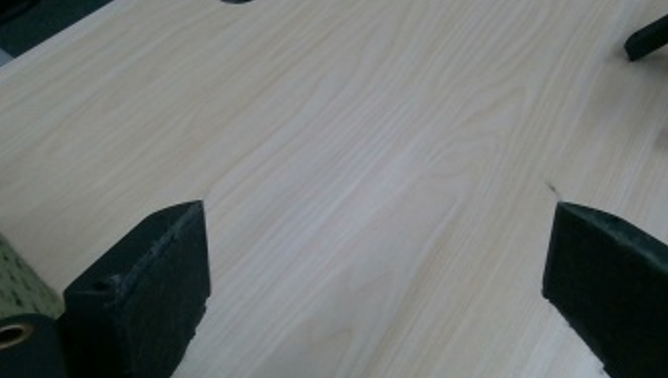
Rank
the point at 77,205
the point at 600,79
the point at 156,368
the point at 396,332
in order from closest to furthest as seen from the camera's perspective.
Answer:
the point at 156,368 → the point at 396,332 → the point at 77,205 → the point at 600,79

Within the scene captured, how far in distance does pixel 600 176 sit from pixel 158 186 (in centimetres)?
30.7

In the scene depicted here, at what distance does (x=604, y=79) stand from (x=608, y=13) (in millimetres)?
97

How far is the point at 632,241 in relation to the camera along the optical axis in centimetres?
7.4

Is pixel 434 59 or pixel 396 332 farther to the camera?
pixel 434 59

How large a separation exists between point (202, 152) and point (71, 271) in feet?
0.37

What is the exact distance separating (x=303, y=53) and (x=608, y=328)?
0.34 m

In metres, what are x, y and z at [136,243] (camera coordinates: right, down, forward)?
(-0.034, 0.009, 0.076)

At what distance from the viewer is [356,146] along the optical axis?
0.32 m

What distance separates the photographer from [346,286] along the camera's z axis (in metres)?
0.26

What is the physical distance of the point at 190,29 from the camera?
1.293 ft

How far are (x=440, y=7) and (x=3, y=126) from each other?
15.04 inches

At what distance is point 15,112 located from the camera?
0.34m

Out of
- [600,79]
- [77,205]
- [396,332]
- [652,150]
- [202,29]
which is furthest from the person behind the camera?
[202,29]

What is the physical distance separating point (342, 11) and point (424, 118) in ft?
0.48

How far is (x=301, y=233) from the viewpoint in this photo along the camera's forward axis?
0.915 ft

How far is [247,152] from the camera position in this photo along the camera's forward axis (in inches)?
12.41

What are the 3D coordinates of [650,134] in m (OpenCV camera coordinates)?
(0.239, -0.041, 0.325)

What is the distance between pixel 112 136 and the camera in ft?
1.07

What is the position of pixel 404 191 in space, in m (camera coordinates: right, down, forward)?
(0.048, 0.001, 0.296)

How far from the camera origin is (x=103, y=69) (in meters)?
0.36

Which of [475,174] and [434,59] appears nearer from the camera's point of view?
[475,174]

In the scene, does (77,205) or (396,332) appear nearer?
(396,332)
